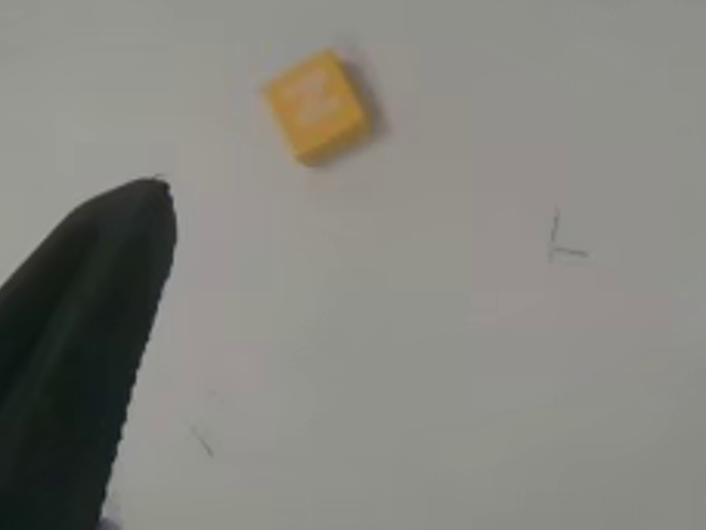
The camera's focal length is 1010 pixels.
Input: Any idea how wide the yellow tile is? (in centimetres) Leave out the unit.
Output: 2.9
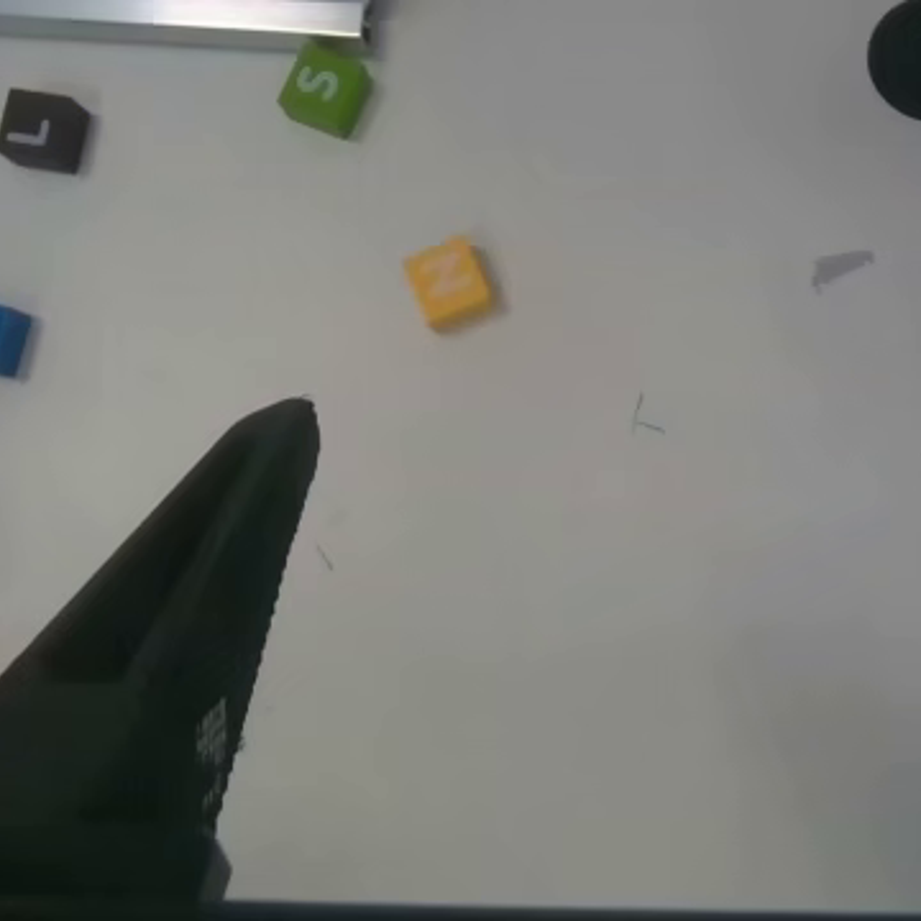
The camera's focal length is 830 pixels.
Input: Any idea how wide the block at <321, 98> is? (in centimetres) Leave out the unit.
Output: 3.3
